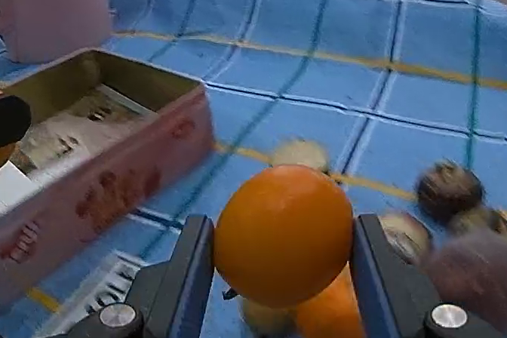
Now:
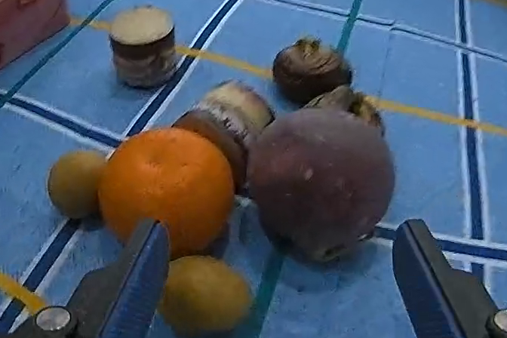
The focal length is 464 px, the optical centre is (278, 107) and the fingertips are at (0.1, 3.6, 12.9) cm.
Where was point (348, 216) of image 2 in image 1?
[506, 318]
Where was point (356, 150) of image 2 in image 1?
out of view
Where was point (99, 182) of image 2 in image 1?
[293, 306]
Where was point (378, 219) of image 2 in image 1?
out of view
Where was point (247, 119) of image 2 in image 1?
[414, 244]
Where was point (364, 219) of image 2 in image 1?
out of view
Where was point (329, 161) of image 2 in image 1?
[491, 276]
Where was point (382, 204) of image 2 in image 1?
out of view
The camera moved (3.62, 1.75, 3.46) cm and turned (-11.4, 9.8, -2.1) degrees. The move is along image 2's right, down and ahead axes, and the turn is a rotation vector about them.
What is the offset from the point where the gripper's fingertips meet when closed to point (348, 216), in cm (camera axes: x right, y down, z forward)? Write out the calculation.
In image 1: (506, 318)
Lens distortion: too large to triangulate
Depth ≈ 14.1 cm
Right of the camera = (x - centre x) × depth / focal length = (348 - 278) × 14.1 / 464 = 2.1 cm
Down from the camera = (y - centre y) × depth / focal length = (216 - 107) × 14.1 / 464 = 3.3 cm
Offset = (right, down, depth) - fingertips = (2.1, 3.3, 14.1) - (0.1, 3.6, 12.9) = (2.0, -0.3, 1.2) cm
If I closed now, would that point be between the fingertips? maybe
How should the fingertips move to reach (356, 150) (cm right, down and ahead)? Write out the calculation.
In image 1: out of view, so can't triangulate
Depth ≈ 14.4 cm
Right of the camera = (x - centre x) × depth / focal length = (356 - 278) × 14.4 / 464 = 2.4 cm
Down from the camera = (y - centre y) × depth / focal length = (150 - 107) × 14.4 / 464 = 1.3 cm
Offset = (right, down, depth) - fingertips = (2.4, 1.3, 14.4) - (0.1, 3.6, 12.9) = (2.3, -2.3, 1.5) cm
If I closed now, would that point be between the fingertips? no
